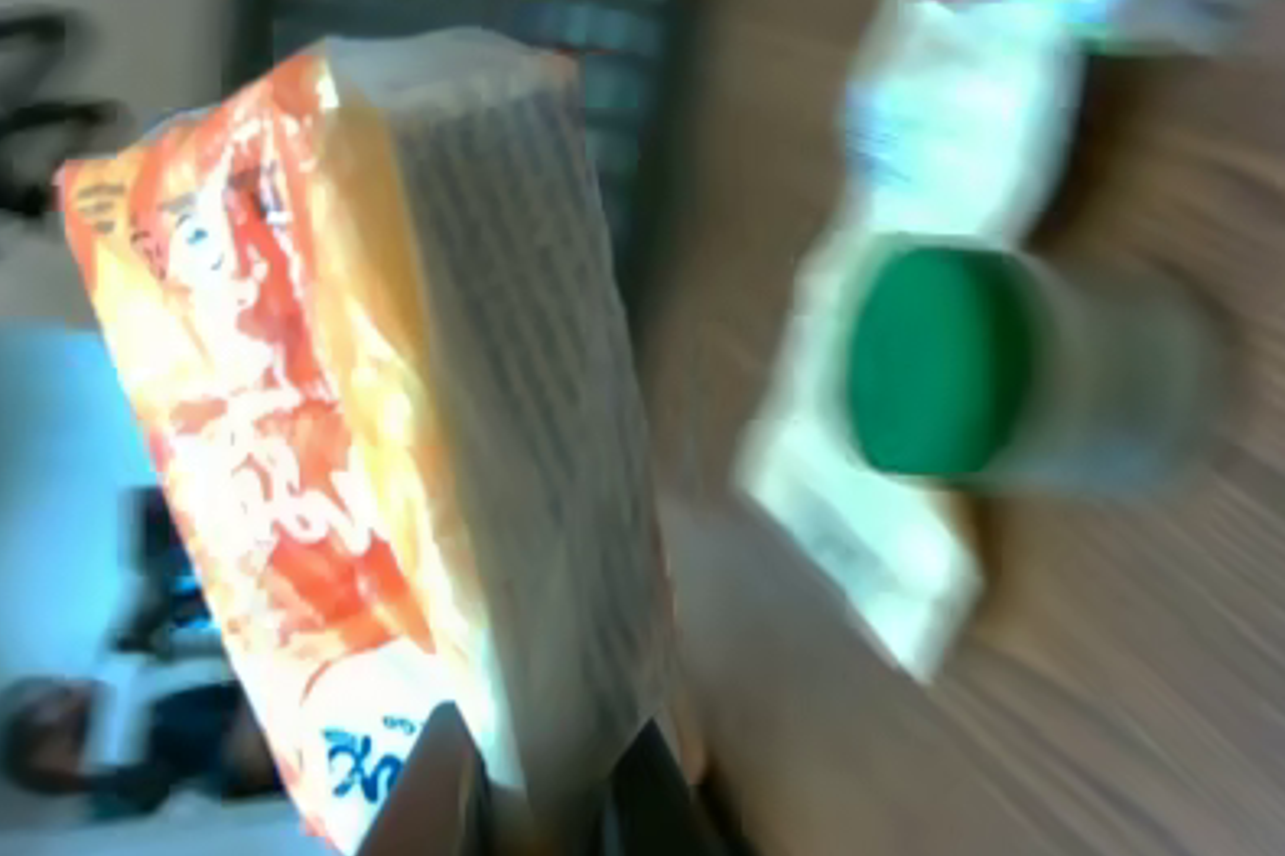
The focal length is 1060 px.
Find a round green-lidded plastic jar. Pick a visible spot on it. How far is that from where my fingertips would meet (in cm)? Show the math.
Where the fingertips would meet: pixel (573, 764), depth ≈ 9.5 cm
Round green-lidded plastic jar: pixel (1029, 369), depth ≈ 25.8 cm
Forward = object depth − fingertip depth = 25.8 − 9.5 = 16.3 cm
Right of the fingertips ≈ 11.1 cm
Down from the fingertips ≈ -3.7 cm
Straight-line distance = √(forward² + right² + down²) = √(16.3² + 11.1² + (-3.7)²) = 20.1 cm
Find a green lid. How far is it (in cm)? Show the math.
Location: (945, 320)
Edge pixels: (940, 245), (940, 476)
Apparent size = 476 − 245 = 231 px
Real size ≈ 5.9 cm
Distance from the camera = focal length × real size ÷ apparent size = 1060 × 5.9 ÷ 231 = 27.1 cm
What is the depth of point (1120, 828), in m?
0.303
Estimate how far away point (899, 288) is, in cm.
28.6
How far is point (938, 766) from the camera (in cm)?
38.1
